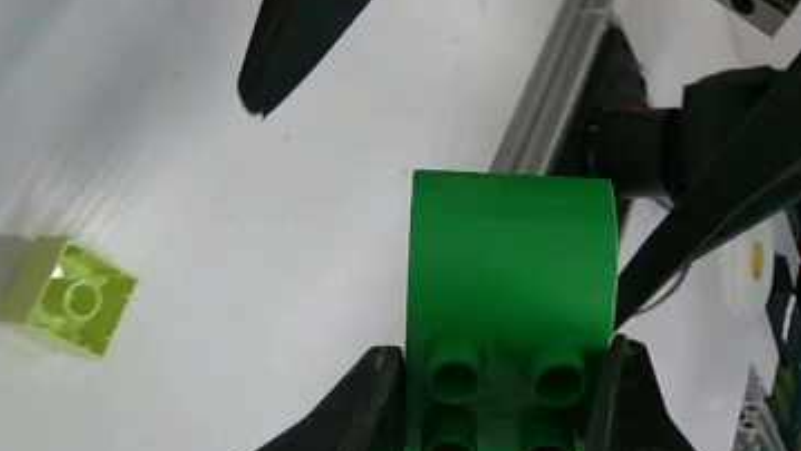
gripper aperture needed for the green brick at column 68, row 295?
about 3.4 centimetres
